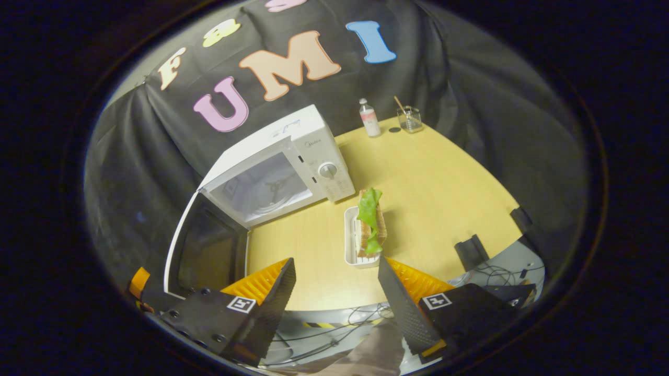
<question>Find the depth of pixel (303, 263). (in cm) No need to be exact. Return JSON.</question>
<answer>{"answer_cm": 38}</answer>
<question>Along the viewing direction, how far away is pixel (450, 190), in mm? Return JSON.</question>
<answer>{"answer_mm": 373}</answer>
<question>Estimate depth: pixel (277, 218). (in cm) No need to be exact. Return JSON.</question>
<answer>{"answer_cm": 55}</answer>
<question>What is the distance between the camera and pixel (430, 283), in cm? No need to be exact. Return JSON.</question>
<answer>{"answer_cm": 8}</answer>
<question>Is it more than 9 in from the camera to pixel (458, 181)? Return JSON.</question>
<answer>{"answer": true}</answer>
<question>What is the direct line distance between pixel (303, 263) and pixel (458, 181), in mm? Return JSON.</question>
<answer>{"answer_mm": 492}</answer>
